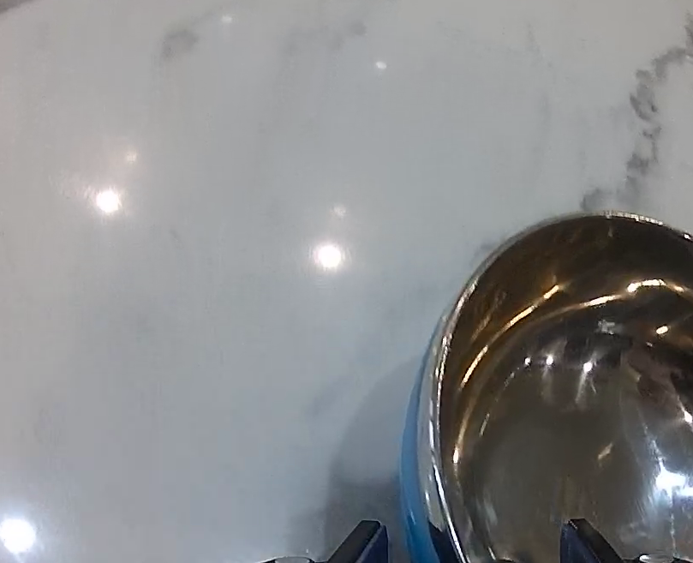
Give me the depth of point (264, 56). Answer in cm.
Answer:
roughly 25.4 centimeters
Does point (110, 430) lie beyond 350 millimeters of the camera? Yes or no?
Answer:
no
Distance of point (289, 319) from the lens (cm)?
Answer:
roughly 19.6 centimeters
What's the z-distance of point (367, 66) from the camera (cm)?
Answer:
roughly 26.4 centimeters
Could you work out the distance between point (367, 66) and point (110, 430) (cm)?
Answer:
roughly 17.9 centimeters
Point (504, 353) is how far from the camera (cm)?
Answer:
roughly 16.2 centimeters
